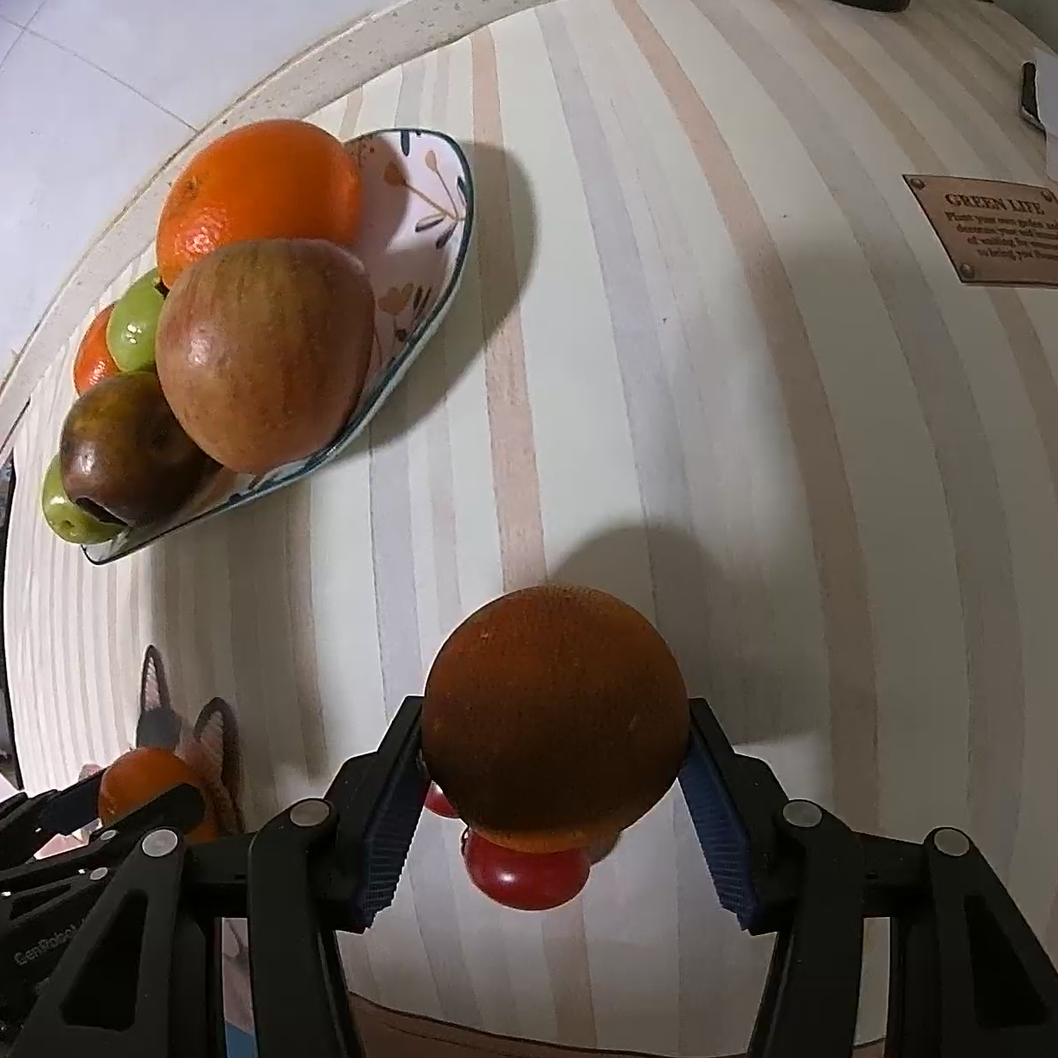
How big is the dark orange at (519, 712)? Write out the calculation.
Physical size ≈ 4.9 cm
Edges: (421, 716), (687, 706)
Apparent size = √((687 − 421)² + (716 − 706)²) = 266 px
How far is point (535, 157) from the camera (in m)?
0.16
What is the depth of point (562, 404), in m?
0.15
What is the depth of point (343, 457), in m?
0.17
